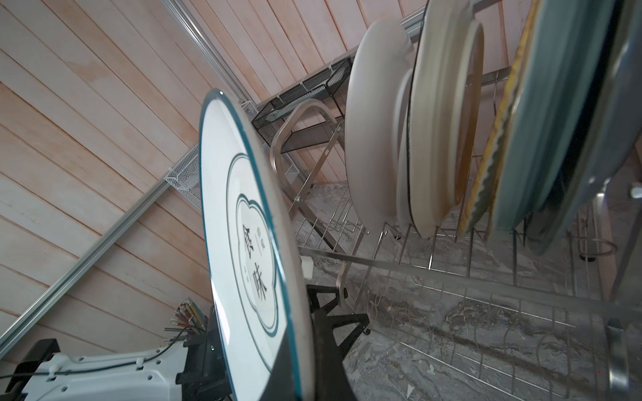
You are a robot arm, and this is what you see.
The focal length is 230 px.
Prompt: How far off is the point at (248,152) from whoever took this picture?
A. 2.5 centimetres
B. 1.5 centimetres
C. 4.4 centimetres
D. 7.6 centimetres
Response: D. 7.6 centimetres

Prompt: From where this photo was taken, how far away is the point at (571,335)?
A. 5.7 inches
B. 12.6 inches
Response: B. 12.6 inches

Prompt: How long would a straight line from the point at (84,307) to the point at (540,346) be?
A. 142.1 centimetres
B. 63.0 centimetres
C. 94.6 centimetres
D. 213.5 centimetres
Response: C. 94.6 centimetres

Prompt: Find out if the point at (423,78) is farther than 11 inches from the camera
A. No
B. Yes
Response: A. No

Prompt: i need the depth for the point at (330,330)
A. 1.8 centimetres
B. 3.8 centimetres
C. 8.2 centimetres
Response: C. 8.2 centimetres

